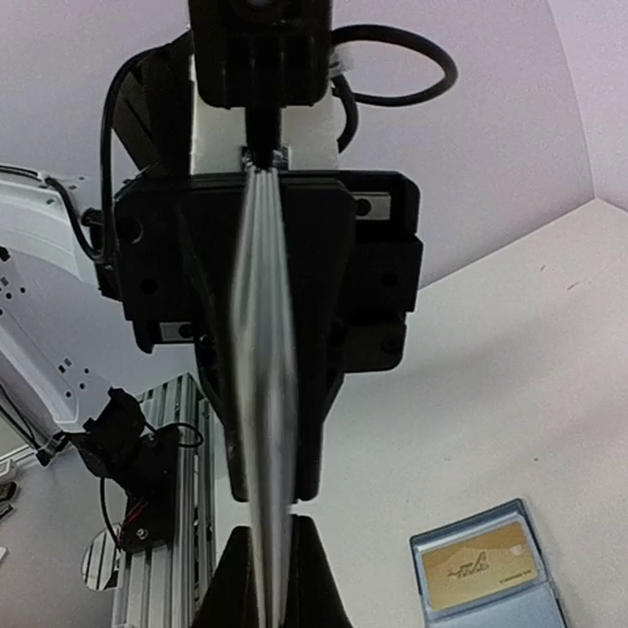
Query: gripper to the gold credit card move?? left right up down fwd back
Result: Right by 0.163 m, down by 0.217 m, forward by 0.107 m.
